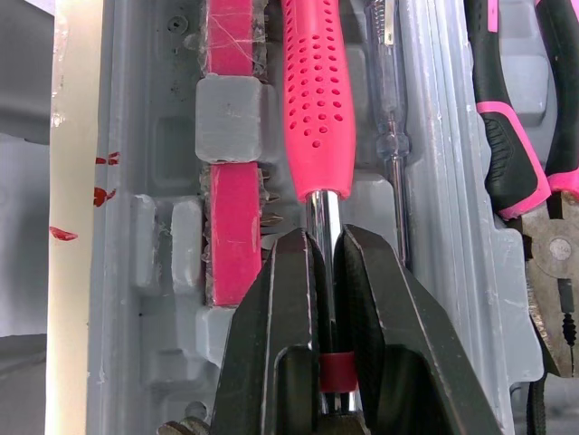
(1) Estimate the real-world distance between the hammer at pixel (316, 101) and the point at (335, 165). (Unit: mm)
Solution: Looks like 21 mm.
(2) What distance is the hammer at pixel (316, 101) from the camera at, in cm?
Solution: Roughly 10.3 cm from the viewpoint.
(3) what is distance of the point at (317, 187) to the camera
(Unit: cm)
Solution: Somewhere near 9.6 cm.
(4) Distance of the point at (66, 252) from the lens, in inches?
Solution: Around 5.0 in.
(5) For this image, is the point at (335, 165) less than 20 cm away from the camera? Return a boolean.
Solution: true
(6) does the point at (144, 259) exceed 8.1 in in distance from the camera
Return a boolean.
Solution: false
